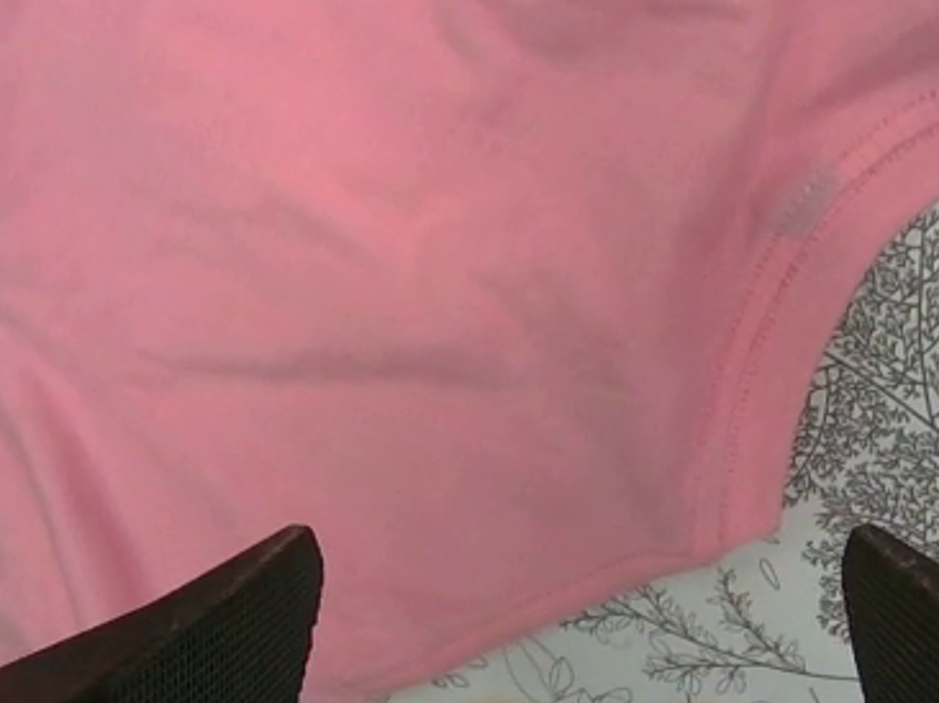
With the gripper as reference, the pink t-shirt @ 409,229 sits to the left.
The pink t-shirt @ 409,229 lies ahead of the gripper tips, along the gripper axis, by 11.5 cm.
